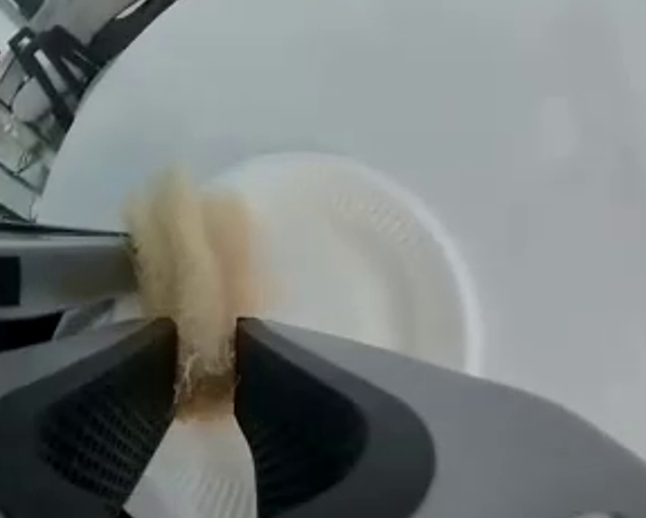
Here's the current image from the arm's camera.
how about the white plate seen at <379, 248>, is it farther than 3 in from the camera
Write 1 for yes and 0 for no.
1
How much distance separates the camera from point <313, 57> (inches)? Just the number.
7.8
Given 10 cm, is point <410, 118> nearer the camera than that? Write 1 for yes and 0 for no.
0
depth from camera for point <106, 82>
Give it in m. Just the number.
0.254
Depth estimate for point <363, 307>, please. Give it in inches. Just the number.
5.6
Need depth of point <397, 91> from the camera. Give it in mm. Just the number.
176
